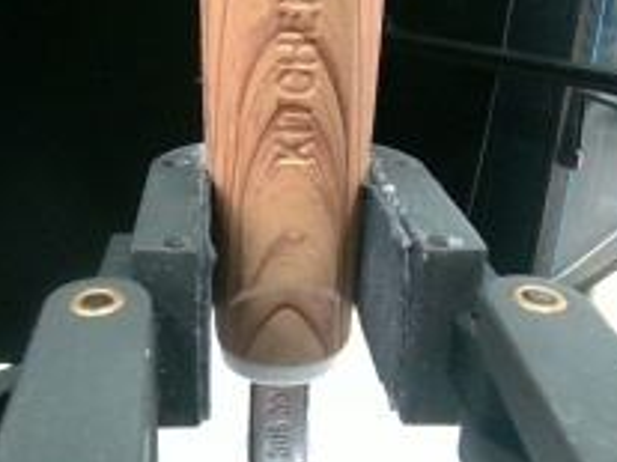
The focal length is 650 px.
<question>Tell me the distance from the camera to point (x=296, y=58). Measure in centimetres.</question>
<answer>By my estimate, point (x=296, y=58) is 8.1 cm from the camera.</answer>
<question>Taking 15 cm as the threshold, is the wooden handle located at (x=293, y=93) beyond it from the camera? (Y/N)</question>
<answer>N</answer>
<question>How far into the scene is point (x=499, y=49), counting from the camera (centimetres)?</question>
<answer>The depth of point (x=499, y=49) is 124.0 cm.</answer>
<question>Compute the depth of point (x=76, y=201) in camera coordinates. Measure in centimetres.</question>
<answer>Along the camera's viewing axis, point (x=76, y=201) is 118.3 cm out.</answer>
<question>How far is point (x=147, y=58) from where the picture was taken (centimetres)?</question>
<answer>From the lens, point (x=147, y=58) is about 117.1 cm away.</answer>
